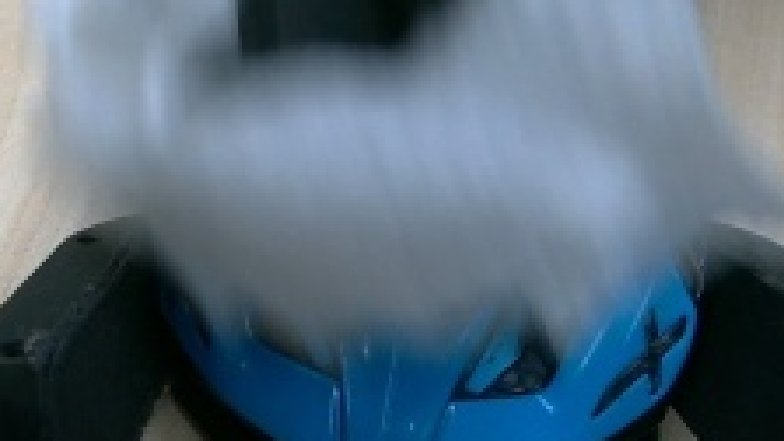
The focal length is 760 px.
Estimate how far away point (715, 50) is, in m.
0.129
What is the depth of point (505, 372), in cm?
7.8
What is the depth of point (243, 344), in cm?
8.3
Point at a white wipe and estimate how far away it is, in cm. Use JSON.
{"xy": [481, 169], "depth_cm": 5.7}
